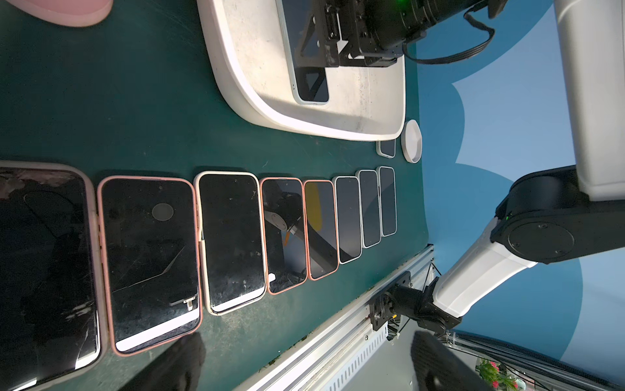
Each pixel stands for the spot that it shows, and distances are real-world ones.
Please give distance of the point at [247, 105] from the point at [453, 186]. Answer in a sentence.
The distance from the point at [247, 105] to the point at [453, 186] is 66.4cm.
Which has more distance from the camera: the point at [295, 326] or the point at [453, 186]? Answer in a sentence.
Given the point at [453, 186] and the point at [295, 326], the farther one from the lens is the point at [453, 186].
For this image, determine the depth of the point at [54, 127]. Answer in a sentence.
Looking through the camera, the point at [54, 127] is about 16.7cm away.
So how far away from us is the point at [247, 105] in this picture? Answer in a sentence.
The range from the camera to the point at [247, 105] is 22.0cm.
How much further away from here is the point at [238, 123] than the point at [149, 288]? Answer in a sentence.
Compared with the point at [149, 288], the point at [238, 123] is farther from the lens by 6.5cm.
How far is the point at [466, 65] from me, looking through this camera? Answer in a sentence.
The image puts the point at [466, 65] at a depth of 58.8cm.
